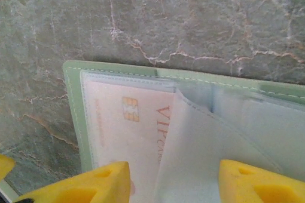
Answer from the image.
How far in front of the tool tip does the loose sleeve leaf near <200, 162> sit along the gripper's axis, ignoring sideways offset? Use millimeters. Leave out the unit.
7
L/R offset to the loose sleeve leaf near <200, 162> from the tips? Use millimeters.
12 to the right
